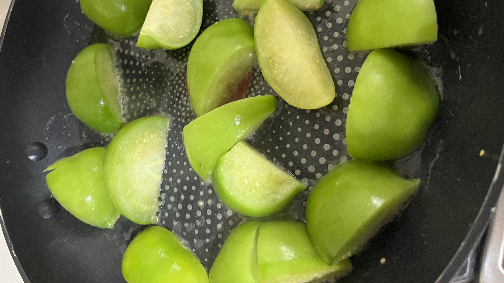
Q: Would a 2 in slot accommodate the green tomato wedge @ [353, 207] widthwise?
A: yes
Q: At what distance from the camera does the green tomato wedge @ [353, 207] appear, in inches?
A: approx. 8.9 in
